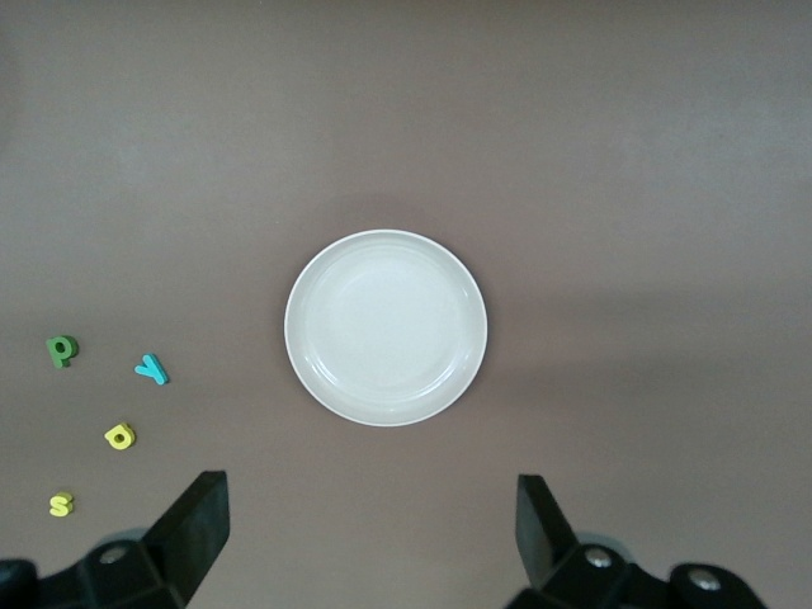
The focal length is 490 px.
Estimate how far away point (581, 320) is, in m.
0.502
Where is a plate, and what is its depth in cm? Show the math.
Pixel: (387, 320)
Edges: (284, 327), (486, 327)
Apparent size = 486 − 284 = 202 px
Real size ≈ 19.8 cm
Depth = focal length × real size ÷ apparent size = 490 × 19.8 ÷ 202 = 48.0 cm
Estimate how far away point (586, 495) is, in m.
0.536
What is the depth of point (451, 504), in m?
0.540
